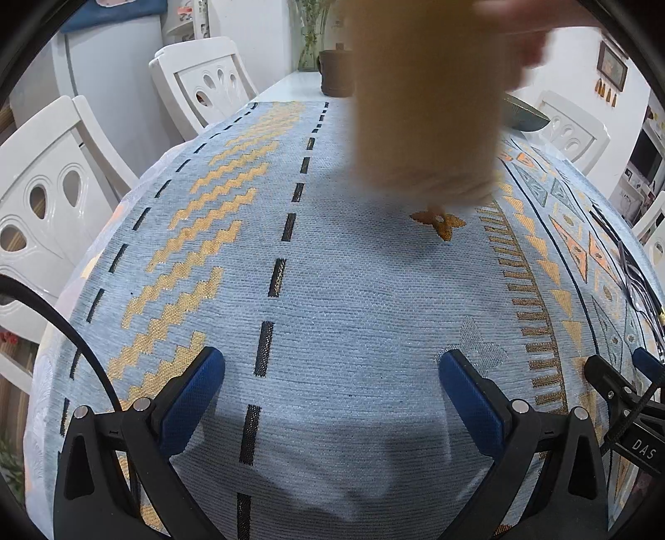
[request] From the camera's point of view, is the spot at pixel <365, 404> or the spot at pixel <290, 245> farther away?
[A] the spot at pixel <290, 245>
[B] the spot at pixel <365, 404>
[reply] [A]
[request] What's the depth to the spot at pixel <171, 212>?
[A] 36.1cm
[B] 18.4cm
[C] 138.6cm
[D] 70.7cm
[reply] [B]
[request] I'm checking: the spot at pixel <436, 292> further than 30cm from the camera?
[A] No
[B] Yes
[reply] [A]
